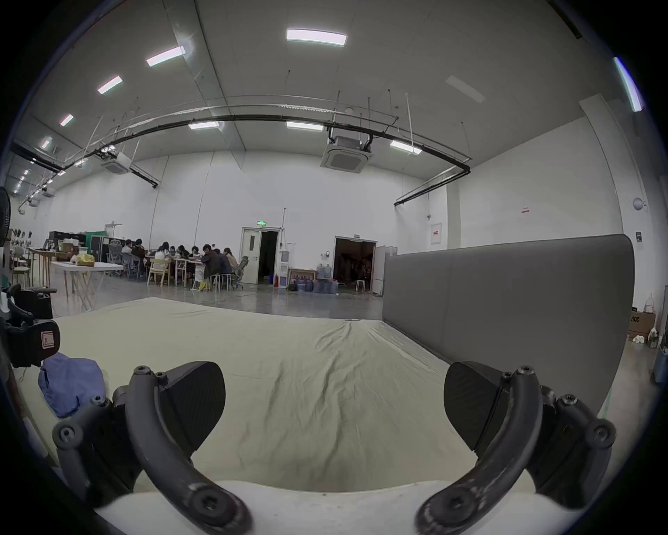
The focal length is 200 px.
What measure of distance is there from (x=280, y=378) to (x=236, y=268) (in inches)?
217.72

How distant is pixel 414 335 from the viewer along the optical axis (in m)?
1.013

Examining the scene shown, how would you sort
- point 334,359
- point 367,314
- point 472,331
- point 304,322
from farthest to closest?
point 367,314 > point 304,322 > point 334,359 > point 472,331

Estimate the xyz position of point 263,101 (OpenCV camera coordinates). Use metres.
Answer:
(-1.930, -4.566, 3.959)

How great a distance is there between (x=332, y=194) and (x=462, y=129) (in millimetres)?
5229

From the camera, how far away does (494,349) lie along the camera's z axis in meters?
0.483

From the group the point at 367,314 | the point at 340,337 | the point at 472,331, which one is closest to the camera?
the point at 472,331

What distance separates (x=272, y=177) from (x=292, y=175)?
0.776 m

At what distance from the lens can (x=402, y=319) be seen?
115.9 centimetres

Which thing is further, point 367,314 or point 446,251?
point 367,314

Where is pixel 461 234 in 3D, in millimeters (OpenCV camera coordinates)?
(5250, -1343, 6956)

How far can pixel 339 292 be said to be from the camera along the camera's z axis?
718.2 cm

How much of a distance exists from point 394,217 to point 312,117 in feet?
16.546

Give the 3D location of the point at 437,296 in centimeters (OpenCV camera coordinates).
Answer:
(49.2, 13.8, 84.8)

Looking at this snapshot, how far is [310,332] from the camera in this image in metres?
1.086

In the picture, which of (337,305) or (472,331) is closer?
(472,331)

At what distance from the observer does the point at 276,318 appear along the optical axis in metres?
1.318

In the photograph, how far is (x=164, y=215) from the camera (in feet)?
19.531

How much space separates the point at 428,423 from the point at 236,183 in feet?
27.135

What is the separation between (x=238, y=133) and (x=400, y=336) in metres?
7.739

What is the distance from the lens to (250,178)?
6.712m

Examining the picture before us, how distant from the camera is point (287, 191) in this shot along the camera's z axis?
23.053 ft

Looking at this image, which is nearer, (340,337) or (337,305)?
(340,337)
